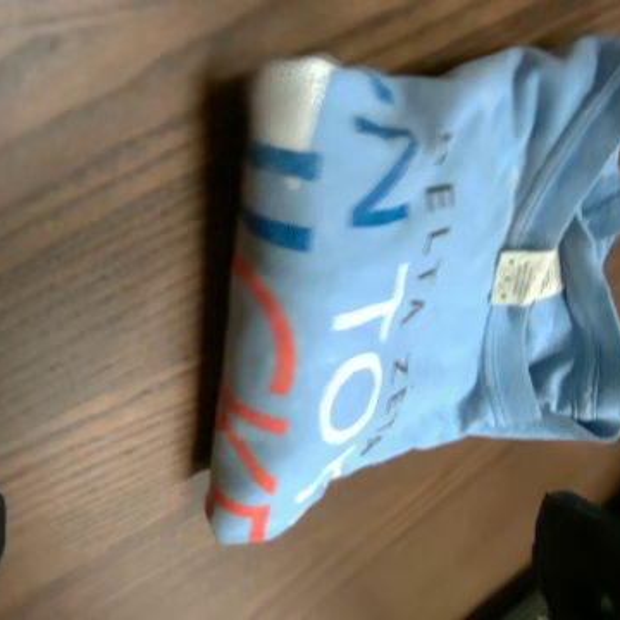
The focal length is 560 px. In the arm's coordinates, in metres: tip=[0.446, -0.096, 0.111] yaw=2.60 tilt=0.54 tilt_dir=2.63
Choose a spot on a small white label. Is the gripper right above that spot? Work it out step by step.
Small white label: pixel (529, 269)
Going straight down, the gripper lands at: (91, 281)
Gap right in the image ≈ 0.191 m
Gap up in the image ≈ -0.021 m (measured parallel to the ground, though from here the point appears above the landing spot)
Image right, in the arm's axes = (cos(yaw), sin(yaw)) = (cos(2.60), sin(2.60)) = (-0.857, 0.516)
Image up, in the arm's axes = (-sin(yaw), cos(yaw)) = (-0.516, -0.857)
Move = gap right × image right + gap up × image up = 0.191 × (-0.857, 0.516) + (-0.021) × (-0.516, -0.857) = (-0.153, 0.117) m
Target = tip + move = (0.446, -0.096) + (-0.153, 0.117) = (0.293, 0.021) m
Distance to move = √((-0.153)² + 0.117²) = 0.193 m
Lined up (within 0.02 m)? 0.193 ≥ 0.02, so no
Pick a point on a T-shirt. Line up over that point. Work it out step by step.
T-shirt: pixel (440, 205)
Going straight down, the gripper lands at: (91, 281)
Gap right in the image ≈ 0.122 m
Gap up in the image ≈ 0.018 m
Image right, in the arm's axes = (cos(yaw), sin(yaw)) = (cos(2.60), sin(2.60)) = (-0.857, 0.516)
Image up, in the arm's axes = (-sin(yaw), cos(yaw)) = (-0.516, -0.857)
Move = gap right × image right + gap up × image up = 0.122 × (-0.857, 0.516) + 0.018 × (-0.516, -0.857) = (-0.114, 0.048) m
Target = tip + move = (0.446, -0.096) + (-0.114, 0.048) = (0.332, -0.048) m
Distance to move = √((-0.114)² + 0.048²) = 0.124 m
Lined up to begin with (within 0.02 m)? 0.124 ≥ 0.02, so no
